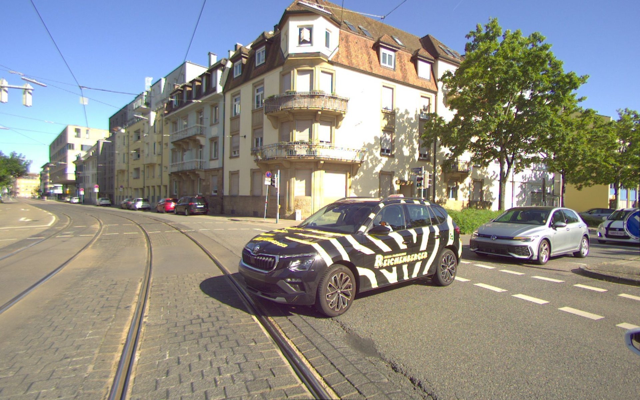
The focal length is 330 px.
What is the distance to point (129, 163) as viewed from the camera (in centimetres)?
5374

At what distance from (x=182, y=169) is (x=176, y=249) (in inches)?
1185

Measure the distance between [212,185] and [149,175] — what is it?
1900 cm

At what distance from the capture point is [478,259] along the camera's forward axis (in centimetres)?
842

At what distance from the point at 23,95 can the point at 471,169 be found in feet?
110

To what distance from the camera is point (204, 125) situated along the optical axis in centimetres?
3358

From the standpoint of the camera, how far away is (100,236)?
11.2m

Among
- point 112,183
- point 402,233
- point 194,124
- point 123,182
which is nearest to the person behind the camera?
point 402,233

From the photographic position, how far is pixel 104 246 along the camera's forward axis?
905cm

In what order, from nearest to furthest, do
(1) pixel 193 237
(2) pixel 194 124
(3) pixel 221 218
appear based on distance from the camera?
(1) pixel 193 237, (3) pixel 221 218, (2) pixel 194 124

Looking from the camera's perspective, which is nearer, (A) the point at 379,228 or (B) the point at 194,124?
(A) the point at 379,228

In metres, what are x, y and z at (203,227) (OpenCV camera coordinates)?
(-5.44, 1.09, 15.03)

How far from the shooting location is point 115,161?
5724 centimetres

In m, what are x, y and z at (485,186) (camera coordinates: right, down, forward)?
(16.96, -1.55, 34.10)

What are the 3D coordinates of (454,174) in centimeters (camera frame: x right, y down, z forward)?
(1257, -251, 3119)

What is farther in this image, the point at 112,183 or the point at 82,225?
the point at 112,183

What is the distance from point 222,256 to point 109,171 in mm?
68052

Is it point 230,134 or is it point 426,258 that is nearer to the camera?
point 426,258

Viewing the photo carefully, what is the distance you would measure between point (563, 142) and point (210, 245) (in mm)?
24175

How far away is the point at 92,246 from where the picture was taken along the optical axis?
353 inches

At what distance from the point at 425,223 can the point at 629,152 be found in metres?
39.2

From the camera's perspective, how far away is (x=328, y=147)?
23796 millimetres

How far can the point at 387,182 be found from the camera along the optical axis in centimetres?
2716
